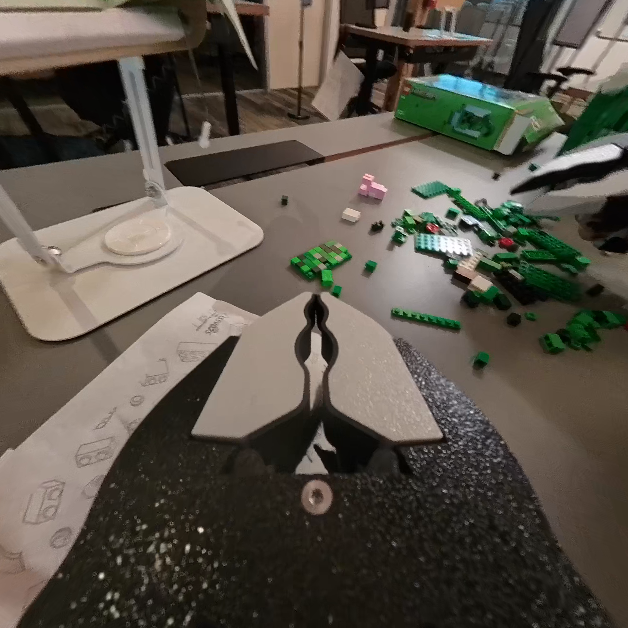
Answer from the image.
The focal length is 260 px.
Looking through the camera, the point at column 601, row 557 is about 6 inches away.
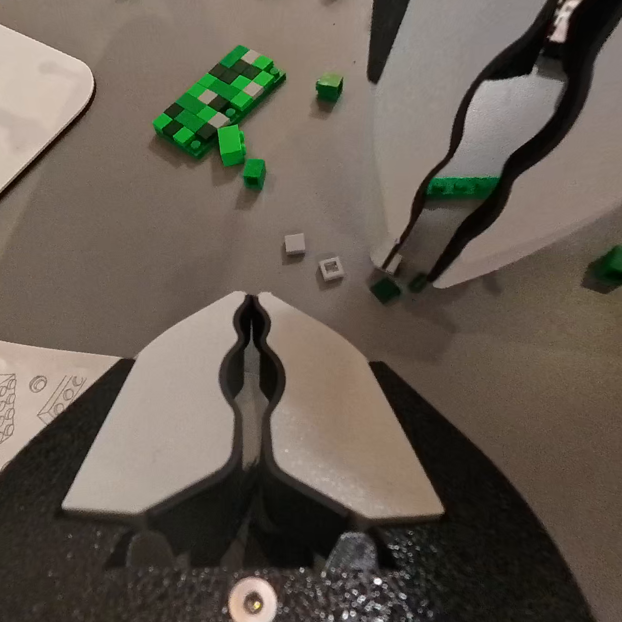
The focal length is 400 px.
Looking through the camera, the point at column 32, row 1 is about 10 inches away.
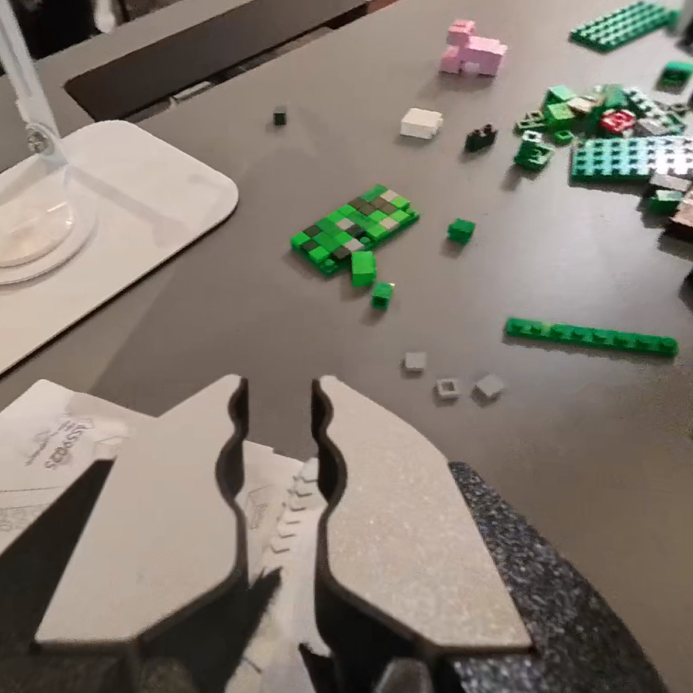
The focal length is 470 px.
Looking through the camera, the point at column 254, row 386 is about 8 inches away.
